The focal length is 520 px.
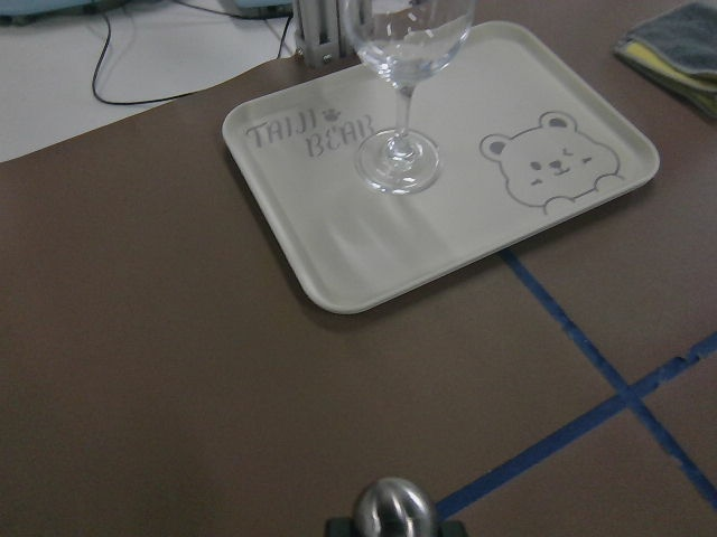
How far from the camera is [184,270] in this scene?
1.254ft

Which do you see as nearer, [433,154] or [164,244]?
[164,244]

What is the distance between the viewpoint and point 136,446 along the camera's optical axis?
32.1 cm

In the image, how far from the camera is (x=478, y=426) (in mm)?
325

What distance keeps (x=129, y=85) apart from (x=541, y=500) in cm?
56.0

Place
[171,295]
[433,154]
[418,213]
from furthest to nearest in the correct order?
[433,154]
[418,213]
[171,295]

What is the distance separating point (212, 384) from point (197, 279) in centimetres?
8.1

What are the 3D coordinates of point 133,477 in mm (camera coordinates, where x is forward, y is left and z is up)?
(312, 135, -123)

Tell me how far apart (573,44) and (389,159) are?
238 millimetres

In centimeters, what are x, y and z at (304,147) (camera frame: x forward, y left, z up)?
(44.0, 4.6, 10.5)

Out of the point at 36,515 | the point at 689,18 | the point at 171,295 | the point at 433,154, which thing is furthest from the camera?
the point at 689,18

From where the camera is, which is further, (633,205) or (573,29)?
(573,29)

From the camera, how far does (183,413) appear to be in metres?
0.330

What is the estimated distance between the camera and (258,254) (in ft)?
1.273

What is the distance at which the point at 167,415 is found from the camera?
12.98 inches

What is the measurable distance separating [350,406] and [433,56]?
0.223 metres

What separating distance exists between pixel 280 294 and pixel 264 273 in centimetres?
2.2

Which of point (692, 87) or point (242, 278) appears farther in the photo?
point (692, 87)

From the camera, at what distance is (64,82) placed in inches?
22.58

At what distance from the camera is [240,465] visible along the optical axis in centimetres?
31.4

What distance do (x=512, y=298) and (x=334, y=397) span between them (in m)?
0.143

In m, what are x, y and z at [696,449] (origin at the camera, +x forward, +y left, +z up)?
(0.317, -0.206, -0.109)

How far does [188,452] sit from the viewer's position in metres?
0.319
